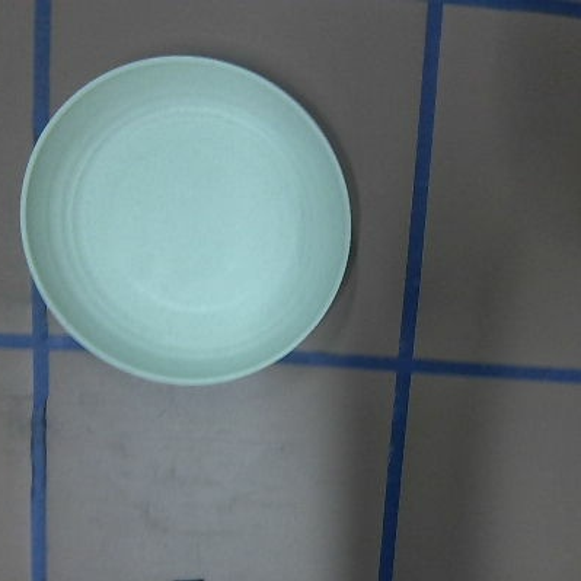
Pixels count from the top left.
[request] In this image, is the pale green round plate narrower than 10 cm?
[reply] nope
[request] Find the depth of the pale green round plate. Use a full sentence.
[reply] The pale green round plate has a depth from the camera of 43.4 cm.
